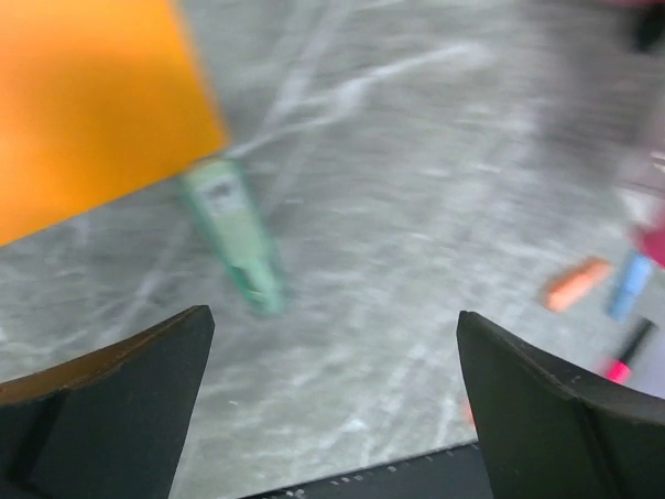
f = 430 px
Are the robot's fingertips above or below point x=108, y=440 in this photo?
above
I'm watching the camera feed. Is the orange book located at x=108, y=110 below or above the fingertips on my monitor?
above
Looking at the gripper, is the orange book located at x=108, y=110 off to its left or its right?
left
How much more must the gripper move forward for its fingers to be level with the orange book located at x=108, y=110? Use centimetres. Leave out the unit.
6.1
